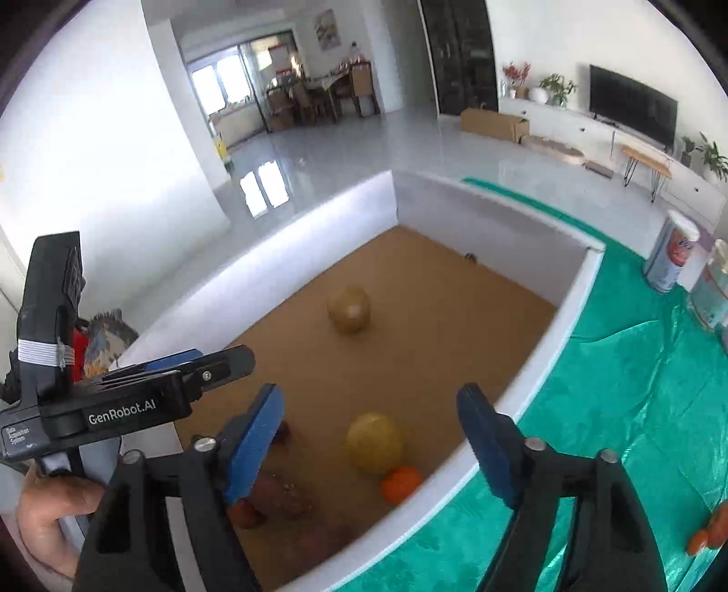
Roughly how far is the cardboard box located at (494, 123) from the yellow fruit located at (374, 442) in the actual scene? No need to be exact.
Answer:
Approximately 275 centimeters
Checking: how far is the spot at (559, 324) from my camera right now? No need to be exact.
Answer:
Approximately 15 centimeters
How far does the cardboard box located at (494, 123) lie from the point of view of this shot? No need to be exact.
Answer:
Approximately 192 centimeters
Ranking the spot at (194, 328) and the yellow fruit located at (374, 442) by distance from the camera, which comes out farther?
Answer:
The spot at (194, 328)
